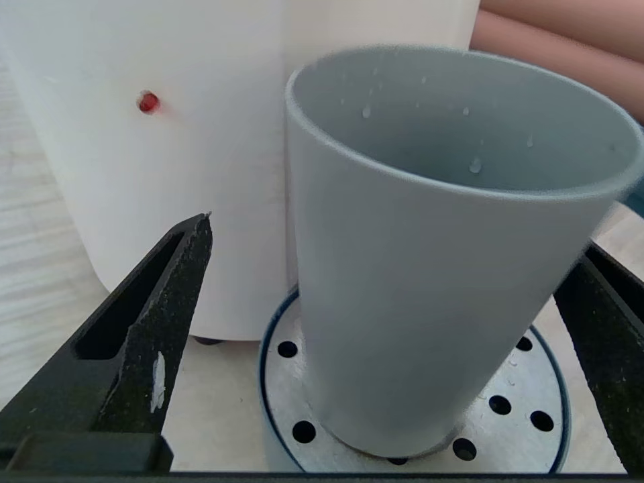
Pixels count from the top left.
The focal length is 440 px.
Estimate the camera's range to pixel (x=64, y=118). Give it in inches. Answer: The camera is 6.0 inches from pixel (x=64, y=118).
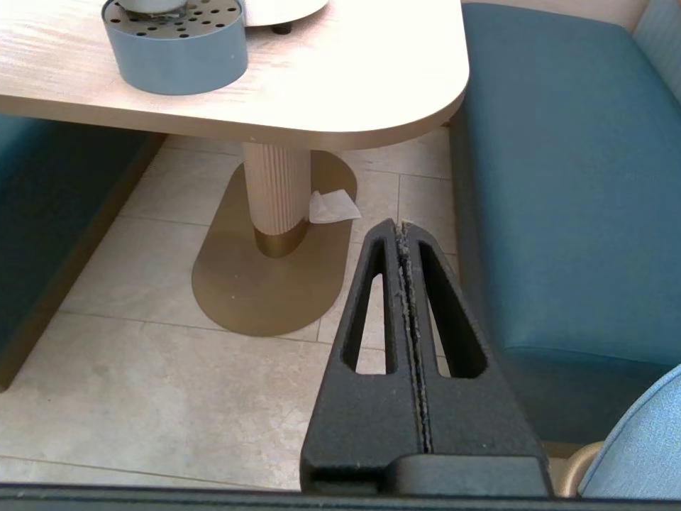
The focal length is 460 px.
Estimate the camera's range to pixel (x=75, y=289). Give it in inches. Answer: The camera is 43.5 inches from pixel (x=75, y=289).
